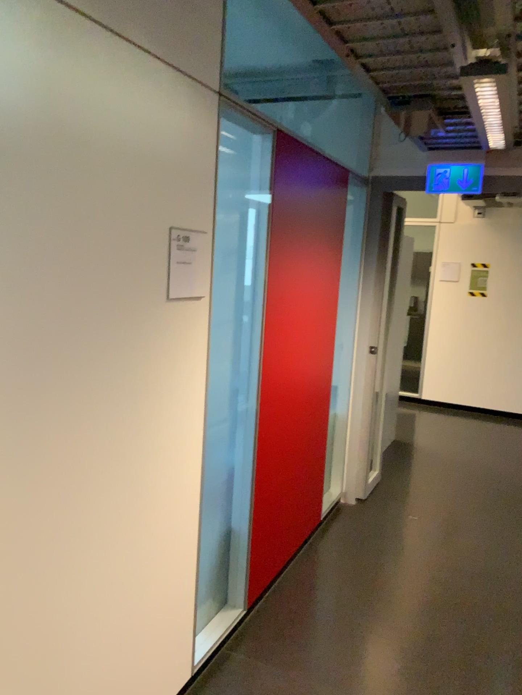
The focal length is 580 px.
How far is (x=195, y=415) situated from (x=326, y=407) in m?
1.49

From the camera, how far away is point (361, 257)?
3.82m

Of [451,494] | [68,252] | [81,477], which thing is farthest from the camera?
[451,494]

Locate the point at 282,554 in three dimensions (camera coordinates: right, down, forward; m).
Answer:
(0.12, 1.10, 2.99)

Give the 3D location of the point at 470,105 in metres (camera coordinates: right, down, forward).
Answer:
(0.86, -0.96, 2.38)

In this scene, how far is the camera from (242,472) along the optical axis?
259 cm

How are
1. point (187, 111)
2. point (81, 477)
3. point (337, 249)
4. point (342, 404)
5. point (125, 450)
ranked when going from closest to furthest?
point (81, 477), point (125, 450), point (187, 111), point (337, 249), point (342, 404)

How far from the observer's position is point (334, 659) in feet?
7.85

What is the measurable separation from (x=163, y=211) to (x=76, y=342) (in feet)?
1.63

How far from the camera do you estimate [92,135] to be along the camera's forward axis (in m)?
1.36

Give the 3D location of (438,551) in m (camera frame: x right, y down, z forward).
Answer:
(1.03, 1.22, 3.36)

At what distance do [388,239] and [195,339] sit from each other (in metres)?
2.55

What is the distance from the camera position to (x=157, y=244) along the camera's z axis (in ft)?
5.46

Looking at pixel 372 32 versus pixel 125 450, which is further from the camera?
pixel 372 32

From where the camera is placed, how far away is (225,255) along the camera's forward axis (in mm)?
2363

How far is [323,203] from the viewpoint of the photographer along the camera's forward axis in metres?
2.87

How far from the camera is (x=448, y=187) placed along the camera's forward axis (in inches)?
140

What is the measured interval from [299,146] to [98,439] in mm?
1751

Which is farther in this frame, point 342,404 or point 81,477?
point 342,404

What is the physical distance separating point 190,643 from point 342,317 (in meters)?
2.16

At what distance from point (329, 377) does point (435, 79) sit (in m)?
1.70

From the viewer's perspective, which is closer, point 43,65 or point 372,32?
point 43,65

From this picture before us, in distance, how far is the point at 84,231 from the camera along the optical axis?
4.48ft
